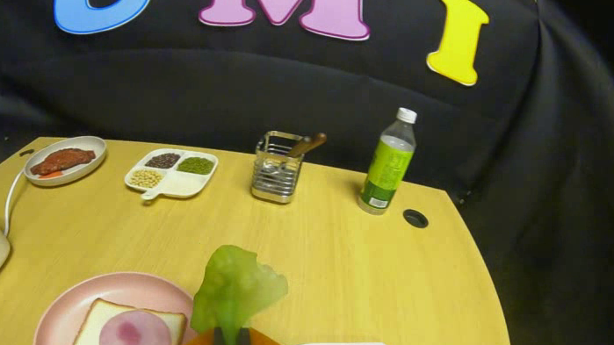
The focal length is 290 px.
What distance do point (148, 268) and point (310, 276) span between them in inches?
8.75

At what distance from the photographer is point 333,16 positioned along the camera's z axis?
0.56 metres

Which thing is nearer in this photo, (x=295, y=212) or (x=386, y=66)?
(x=295, y=212)

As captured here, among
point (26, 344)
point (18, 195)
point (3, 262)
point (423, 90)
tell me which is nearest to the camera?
point (26, 344)

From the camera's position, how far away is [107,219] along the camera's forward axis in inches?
15.05

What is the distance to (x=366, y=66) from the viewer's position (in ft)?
2.08

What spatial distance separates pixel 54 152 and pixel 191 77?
1.335ft

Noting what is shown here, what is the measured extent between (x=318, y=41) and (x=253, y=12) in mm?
159

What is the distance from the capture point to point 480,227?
863 mm

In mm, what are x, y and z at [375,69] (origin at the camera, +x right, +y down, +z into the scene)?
(175, -284, 641)

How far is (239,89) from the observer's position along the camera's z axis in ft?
2.10

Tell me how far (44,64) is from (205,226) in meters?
0.73

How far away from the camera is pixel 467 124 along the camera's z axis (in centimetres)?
74.2

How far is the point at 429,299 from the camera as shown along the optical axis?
362mm

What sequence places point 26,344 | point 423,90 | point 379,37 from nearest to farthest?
point 26,344, point 379,37, point 423,90

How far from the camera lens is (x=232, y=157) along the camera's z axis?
652mm

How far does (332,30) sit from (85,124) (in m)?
0.71

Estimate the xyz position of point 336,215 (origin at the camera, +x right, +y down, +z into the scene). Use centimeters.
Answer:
(5.5, 8.6, 51.3)

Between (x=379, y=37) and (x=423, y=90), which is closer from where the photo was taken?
(x=379, y=37)

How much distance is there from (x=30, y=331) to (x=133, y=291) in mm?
159

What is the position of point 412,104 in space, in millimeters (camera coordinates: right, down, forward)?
(279, -209, 697)

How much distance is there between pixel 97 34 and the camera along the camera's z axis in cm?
50.0

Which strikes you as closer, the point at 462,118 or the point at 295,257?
the point at 295,257
